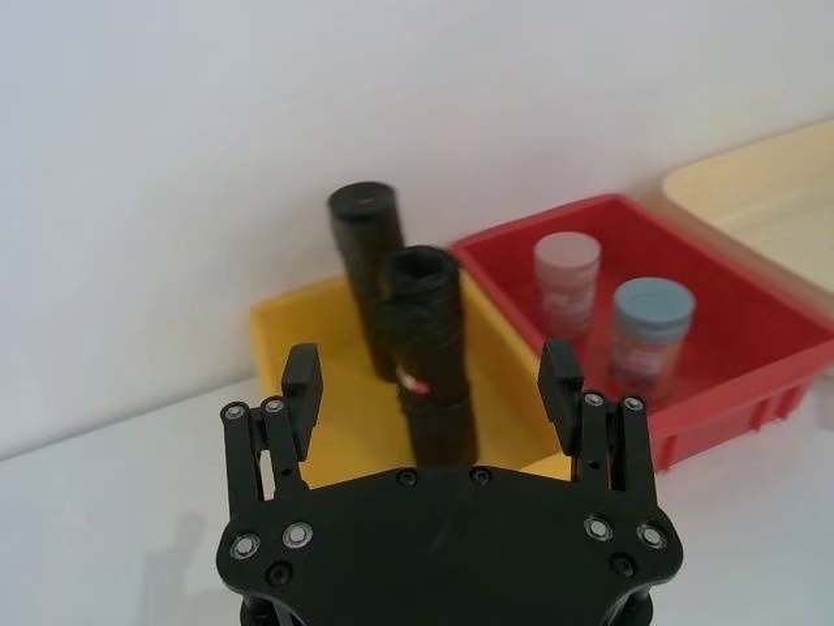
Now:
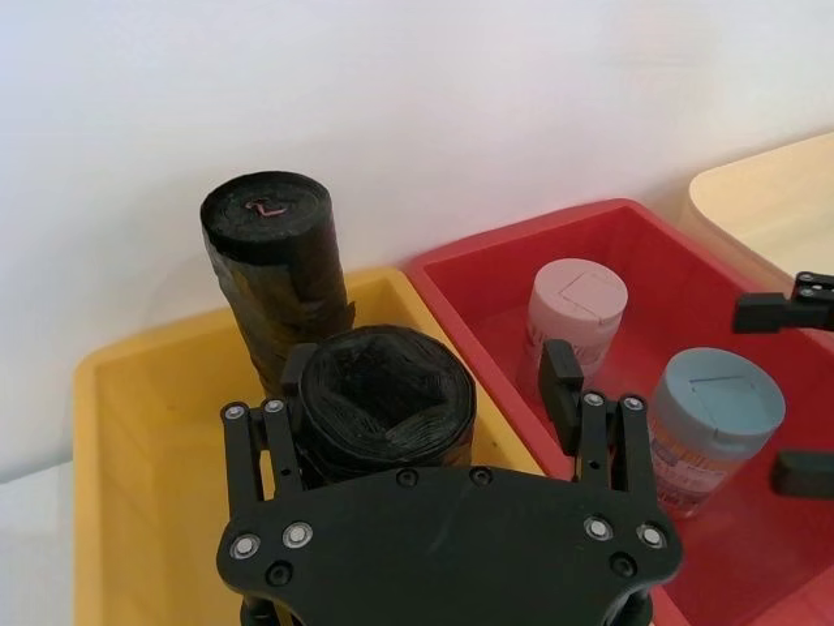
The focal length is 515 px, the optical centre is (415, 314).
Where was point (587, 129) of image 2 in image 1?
[575, 144]
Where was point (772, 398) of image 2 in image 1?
[687, 301]
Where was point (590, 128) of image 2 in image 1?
[578, 143]
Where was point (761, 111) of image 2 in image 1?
[723, 120]
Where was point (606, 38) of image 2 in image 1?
[578, 83]
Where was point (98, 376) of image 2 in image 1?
[261, 317]
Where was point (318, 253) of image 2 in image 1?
[394, 220]
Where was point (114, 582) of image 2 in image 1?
hidden
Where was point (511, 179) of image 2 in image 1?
[523, 183]
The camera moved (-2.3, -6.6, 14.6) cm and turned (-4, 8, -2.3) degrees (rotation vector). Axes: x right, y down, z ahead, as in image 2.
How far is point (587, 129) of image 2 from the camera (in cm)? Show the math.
Match in image 1: (575, 144)
Lens distortion: small
Without the rotation = (575, 144) rotated by (4, -8, 2.3) degrees = (509, 115)
Shift in x = 509 − 587 = -78 px
Pixels from centre = 509 − 415 = 94 px
Depth = (focal length × move right − pixels from centre × move ahead) / shift = (515 × (-2.3) − 94 × 14.6) / (-78) = (-1184.5 − 1372.4) / (-78) = -2556.9 / (-78) = 32.8 cm
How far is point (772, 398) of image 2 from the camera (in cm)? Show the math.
Match in image 1: (687, 301)
Lens distortion: small
Without the rotation = (687, 301) rotated by (4, -8, 2.3) degrees = (603, 276)
Shift in x = 603 − 772 = -169 px
Pixels from centre = 603 − 415 = 188 px
Depth = (focal length × move right − pixels from centre × move ahead) / shift = (515 × (-2.3) − 188 × 14.6) / (-169) = (-1184.5 − 2744.8) / (-169) = -3929.3 / (-169) = 23.3 cm
